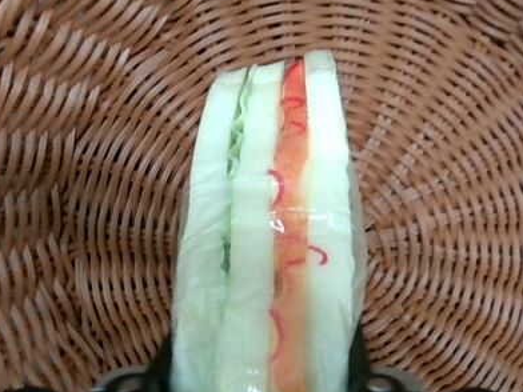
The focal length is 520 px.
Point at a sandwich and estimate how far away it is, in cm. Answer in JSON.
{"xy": [274, 251], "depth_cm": 13.7}
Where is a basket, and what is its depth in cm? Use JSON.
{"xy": [519, 186], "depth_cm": 21.7}
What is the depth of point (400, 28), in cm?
21.1
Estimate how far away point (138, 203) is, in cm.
21.6
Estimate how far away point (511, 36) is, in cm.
20.8
